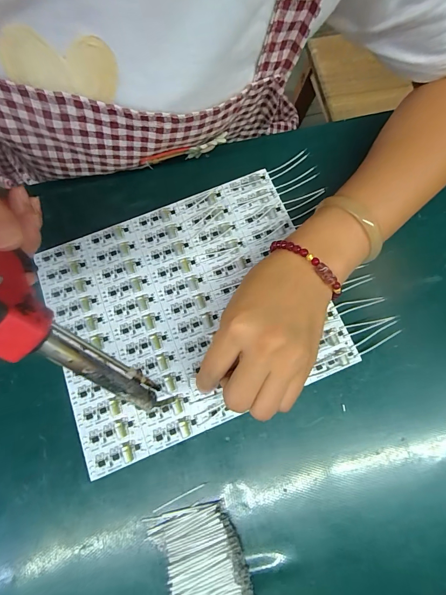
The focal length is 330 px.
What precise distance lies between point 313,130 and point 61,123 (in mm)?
222

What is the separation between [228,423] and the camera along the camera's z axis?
27.2cm

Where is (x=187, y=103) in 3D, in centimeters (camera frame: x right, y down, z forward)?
(-2.3, -12.8, 21.0)

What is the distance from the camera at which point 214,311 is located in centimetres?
29.1

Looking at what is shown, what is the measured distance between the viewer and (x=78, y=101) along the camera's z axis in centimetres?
20.3

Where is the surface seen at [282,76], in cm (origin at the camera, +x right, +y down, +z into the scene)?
(4.4, -16.2, 23.1)

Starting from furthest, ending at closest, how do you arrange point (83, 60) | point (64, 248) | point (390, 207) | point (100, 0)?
point (64, 248) → point (390, 207) → point (83, 60) → point (100, 0)

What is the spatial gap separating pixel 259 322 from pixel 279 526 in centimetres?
16.7

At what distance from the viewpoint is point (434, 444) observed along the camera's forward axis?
261mm

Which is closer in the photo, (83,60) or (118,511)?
(83,60)

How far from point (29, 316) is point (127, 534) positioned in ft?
0.61

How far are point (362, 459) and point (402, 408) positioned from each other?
52 millimetres

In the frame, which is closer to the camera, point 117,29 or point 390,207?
point 117,29

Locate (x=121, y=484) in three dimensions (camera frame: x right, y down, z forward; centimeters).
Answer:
(-7.8, 14.3, 26.7)

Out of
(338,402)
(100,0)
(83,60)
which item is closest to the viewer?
(100,0)

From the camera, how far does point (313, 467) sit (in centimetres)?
26.3

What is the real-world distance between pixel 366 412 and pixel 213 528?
0.14 meters

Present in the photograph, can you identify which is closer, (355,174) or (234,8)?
(234,8)

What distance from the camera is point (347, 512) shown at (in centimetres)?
25.4

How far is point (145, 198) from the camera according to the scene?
0.32 metres

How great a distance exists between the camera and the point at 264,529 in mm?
255

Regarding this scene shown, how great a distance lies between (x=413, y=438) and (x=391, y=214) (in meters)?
0.18

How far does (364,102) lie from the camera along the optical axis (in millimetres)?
611
